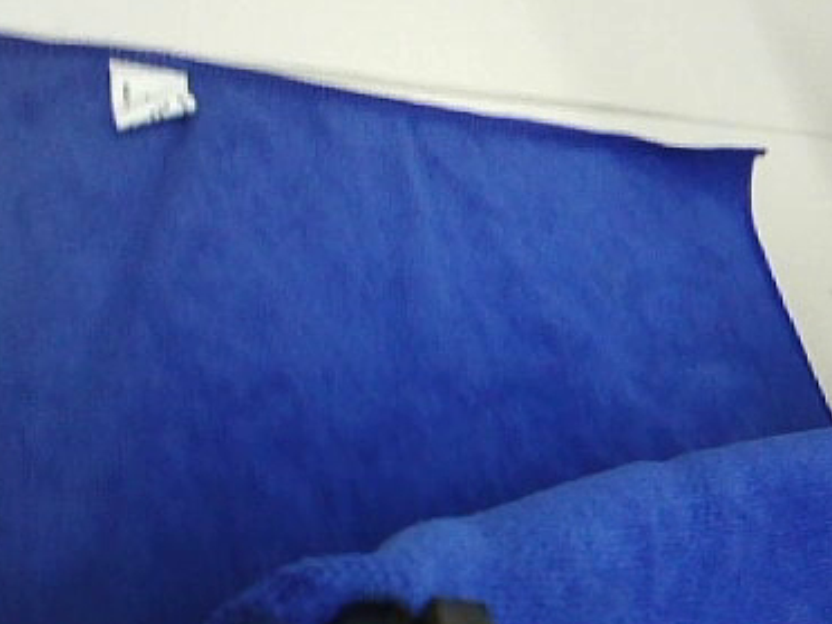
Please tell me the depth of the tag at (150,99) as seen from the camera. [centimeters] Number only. 34.3
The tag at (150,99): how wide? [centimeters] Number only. 2.6
